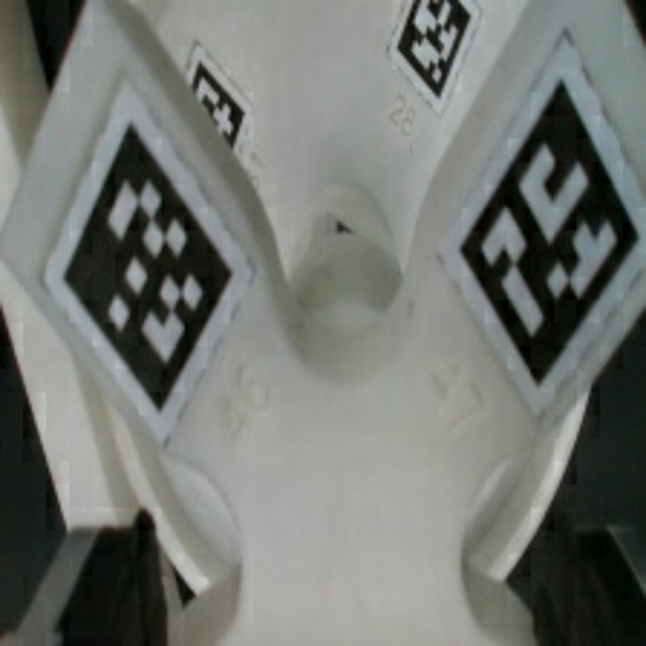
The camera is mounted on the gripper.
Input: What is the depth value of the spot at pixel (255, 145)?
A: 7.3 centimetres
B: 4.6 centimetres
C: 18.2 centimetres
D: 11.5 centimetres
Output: C
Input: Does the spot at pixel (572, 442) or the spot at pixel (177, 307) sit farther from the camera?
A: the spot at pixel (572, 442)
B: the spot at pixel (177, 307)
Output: A
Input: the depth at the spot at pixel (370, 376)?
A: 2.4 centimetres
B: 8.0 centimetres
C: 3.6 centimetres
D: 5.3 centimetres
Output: B
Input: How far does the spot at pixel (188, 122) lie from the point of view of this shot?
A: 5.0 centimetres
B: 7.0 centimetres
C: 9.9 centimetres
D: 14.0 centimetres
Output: B
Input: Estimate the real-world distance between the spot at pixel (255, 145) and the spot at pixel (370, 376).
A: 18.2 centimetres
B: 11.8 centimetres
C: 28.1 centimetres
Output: B
